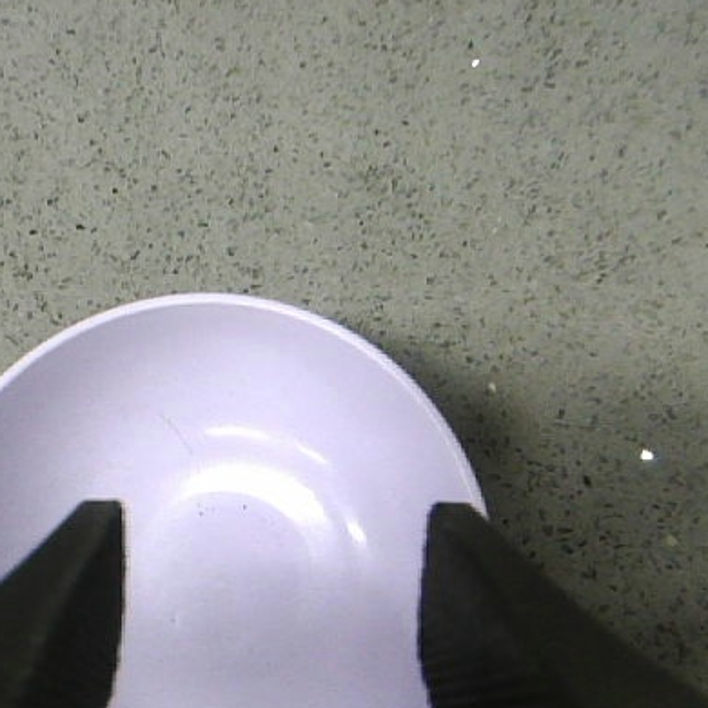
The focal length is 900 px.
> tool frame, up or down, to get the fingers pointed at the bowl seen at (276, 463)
down
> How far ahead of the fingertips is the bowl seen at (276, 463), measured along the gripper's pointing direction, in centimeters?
11.9
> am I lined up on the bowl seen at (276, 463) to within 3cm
No
